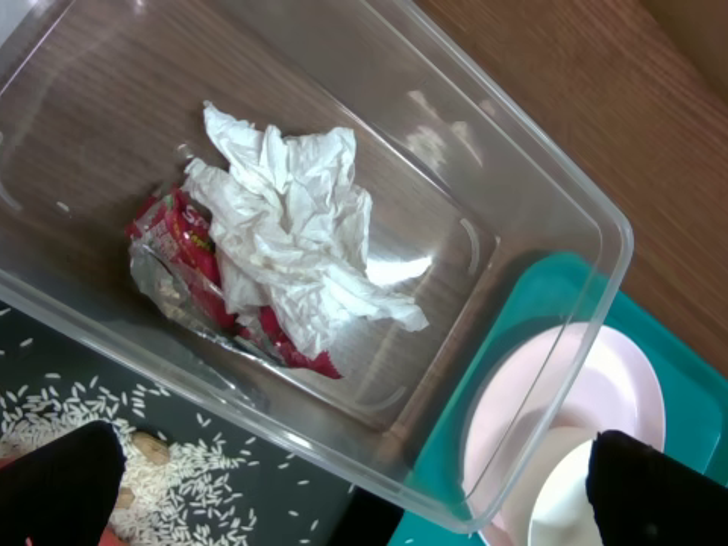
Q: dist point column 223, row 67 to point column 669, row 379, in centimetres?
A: 43.8
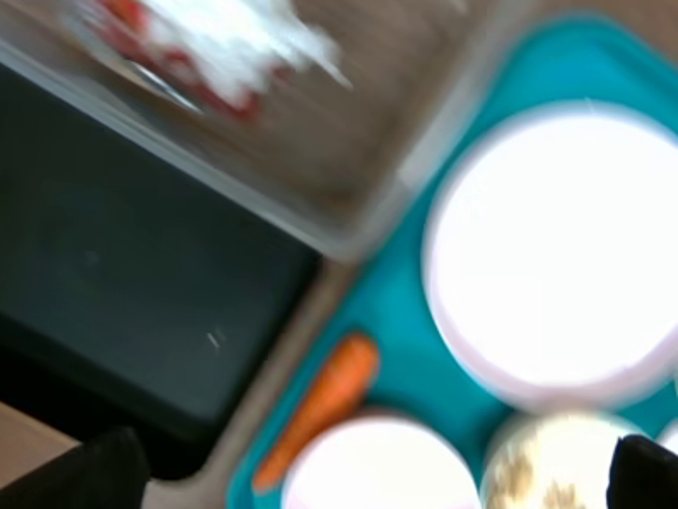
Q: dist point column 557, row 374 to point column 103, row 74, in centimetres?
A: 34.2
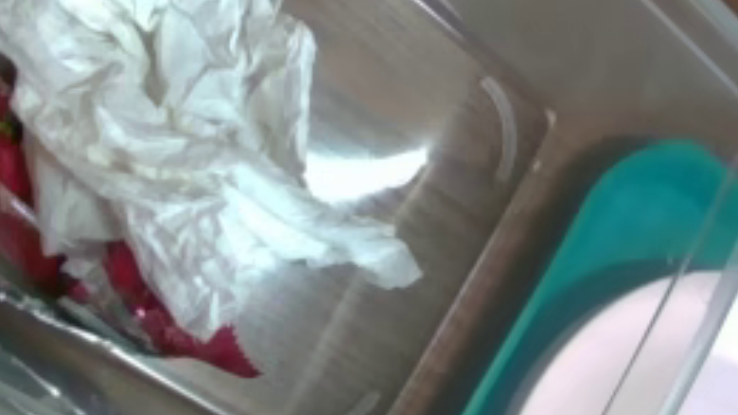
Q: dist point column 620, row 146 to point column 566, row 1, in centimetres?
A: 9.0
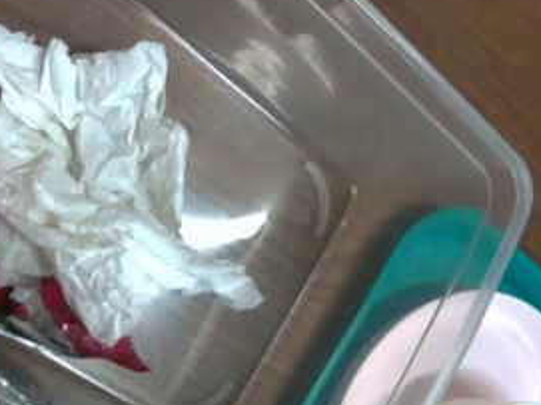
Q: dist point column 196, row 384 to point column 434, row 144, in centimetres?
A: 15.9
